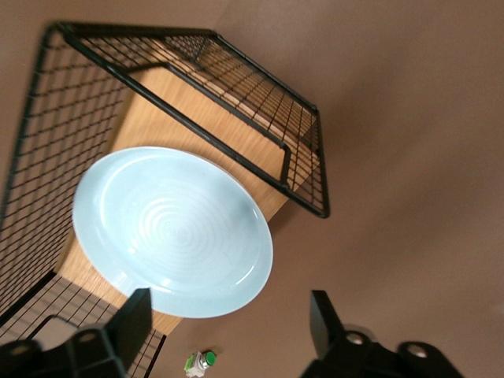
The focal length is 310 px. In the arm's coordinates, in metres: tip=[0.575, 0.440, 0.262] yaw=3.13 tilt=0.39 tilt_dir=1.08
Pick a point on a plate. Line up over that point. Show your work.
Plate: at (165, 222)
Spot straight below the gripper: (261, 211)
Gap right in the picture ≈ -0.092 m
Gap up in the picture ≈ -0.026 m
Picture right, in the arm's axes = (cos(yaw), sin(yaw)) = (cos(3.13), sin(3.13)) = (-1.000, 0.012)
Picture up, in the arm's axes = (-sin(yaw), cos(yaw)) = (-0.012, -1.000)
Move = gap right × picture right + gap up × picture up = -0.092 × (-1.000, 0.012) + (-0.026) × (-0.012, -1.000) = (0.092, 0.025) m
New position = tip + move = (0.575, 0.440) + (0.092, 0.025) = (0.667, 0.465) m
Distance to move = √(0.092² + 0.025²) = 0.095 m
Already lined up (within 0.02 m)? 0.095 ≥ 0.02, so no
